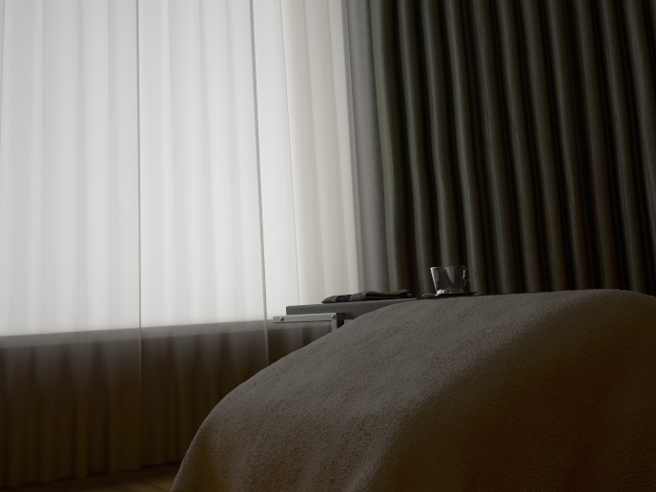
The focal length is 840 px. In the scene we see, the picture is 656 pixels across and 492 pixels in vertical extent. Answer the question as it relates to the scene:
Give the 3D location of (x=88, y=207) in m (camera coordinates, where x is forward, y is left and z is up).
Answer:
(2.74, 0.78, 0.13)

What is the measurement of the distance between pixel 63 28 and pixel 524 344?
212 centimetres

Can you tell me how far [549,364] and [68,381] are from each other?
1.88 meters

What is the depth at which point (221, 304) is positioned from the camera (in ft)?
9.78

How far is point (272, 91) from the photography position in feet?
10.4

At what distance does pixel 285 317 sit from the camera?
7.74 ft

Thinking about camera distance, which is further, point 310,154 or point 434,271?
point 310,154

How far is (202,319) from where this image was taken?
292 centimetres

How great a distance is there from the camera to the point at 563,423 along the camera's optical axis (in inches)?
47.1

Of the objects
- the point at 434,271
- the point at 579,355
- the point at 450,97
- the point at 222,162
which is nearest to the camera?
the point at 579,355

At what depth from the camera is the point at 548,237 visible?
3.12 metres

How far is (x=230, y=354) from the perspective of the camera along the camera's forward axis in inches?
117

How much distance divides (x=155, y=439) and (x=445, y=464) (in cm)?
190

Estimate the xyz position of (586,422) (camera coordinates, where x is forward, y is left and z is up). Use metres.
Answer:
(1.22, -0.37, -0.25)

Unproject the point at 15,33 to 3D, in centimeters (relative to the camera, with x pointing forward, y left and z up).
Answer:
(266, 101, 68)

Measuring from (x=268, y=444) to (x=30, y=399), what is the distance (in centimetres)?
154

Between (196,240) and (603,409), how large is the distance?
192 cm

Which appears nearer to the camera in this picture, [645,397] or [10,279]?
[645,397]

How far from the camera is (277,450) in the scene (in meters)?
1.30

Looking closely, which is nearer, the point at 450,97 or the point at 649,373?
the point at 649,373

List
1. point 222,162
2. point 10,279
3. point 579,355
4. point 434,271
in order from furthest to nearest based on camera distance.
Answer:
point 222,162
point 10,279
point 434,271
point 579,355

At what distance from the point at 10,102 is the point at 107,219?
0.48m

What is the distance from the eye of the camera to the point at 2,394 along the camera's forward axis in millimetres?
2593
